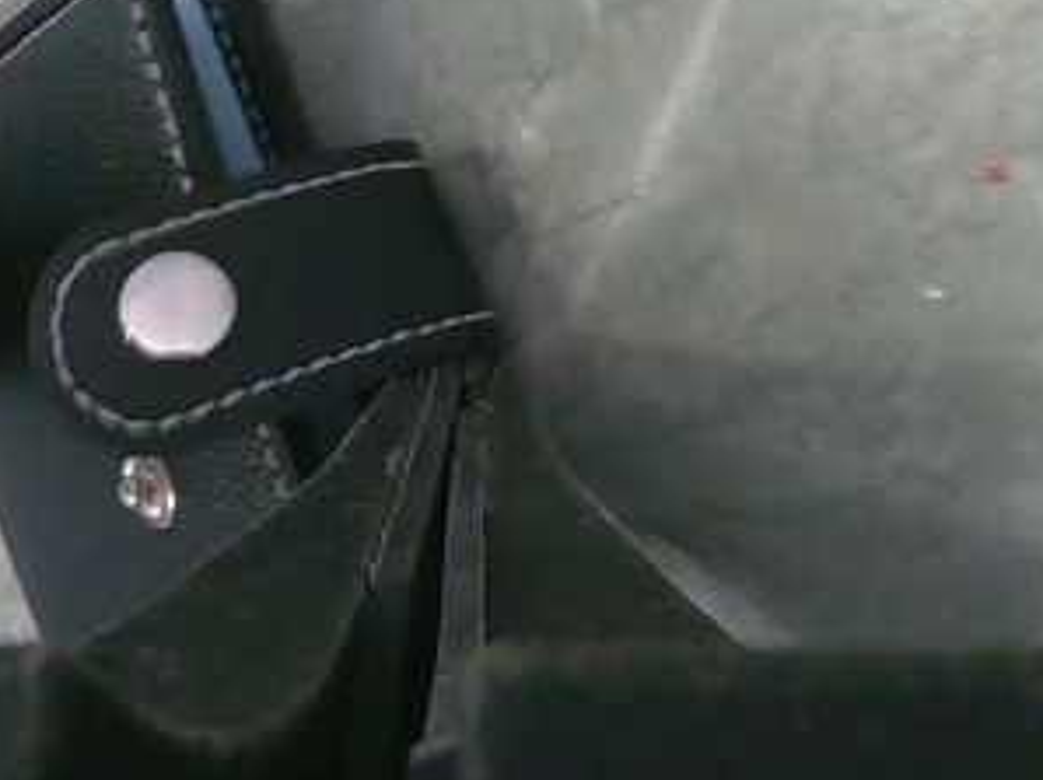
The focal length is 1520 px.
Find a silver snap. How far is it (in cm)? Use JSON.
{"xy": [180, 295], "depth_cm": 14.3}
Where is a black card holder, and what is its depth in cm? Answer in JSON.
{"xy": [106, 148], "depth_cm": 16.7}
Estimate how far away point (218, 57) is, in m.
0.162
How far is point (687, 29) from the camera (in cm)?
13.1
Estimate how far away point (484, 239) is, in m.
0.152
